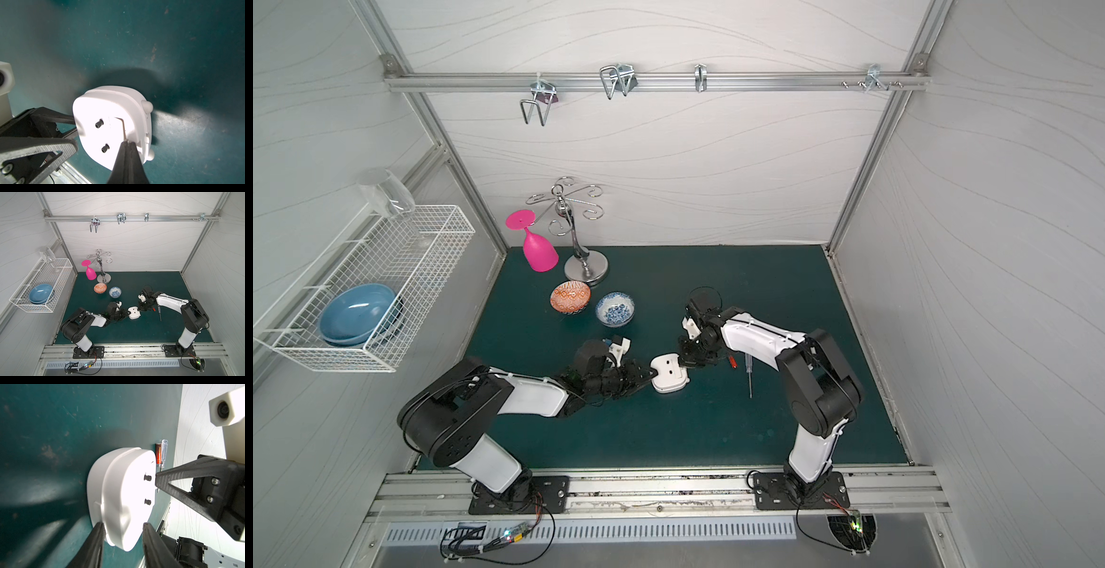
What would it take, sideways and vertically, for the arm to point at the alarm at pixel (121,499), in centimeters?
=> Left by 0.2 cm, up by 3.1 cm
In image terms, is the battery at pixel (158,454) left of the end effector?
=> Nope
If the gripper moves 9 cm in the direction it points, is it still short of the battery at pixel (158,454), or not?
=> Yep
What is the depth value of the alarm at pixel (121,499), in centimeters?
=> 8.2 cm
